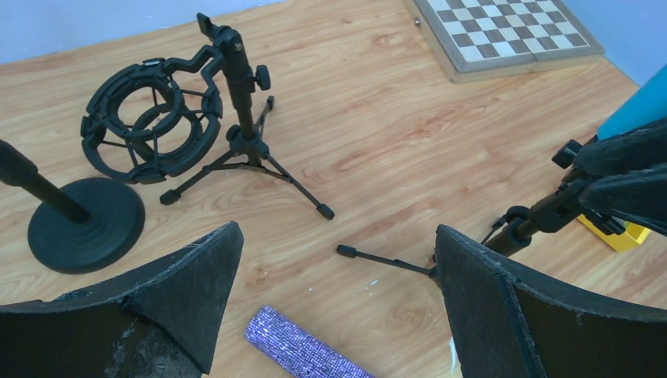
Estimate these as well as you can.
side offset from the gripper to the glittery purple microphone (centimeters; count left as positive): 3.0
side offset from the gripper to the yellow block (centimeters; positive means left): -34.5
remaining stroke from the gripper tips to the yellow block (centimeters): 13.0
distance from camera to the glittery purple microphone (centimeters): 30.0
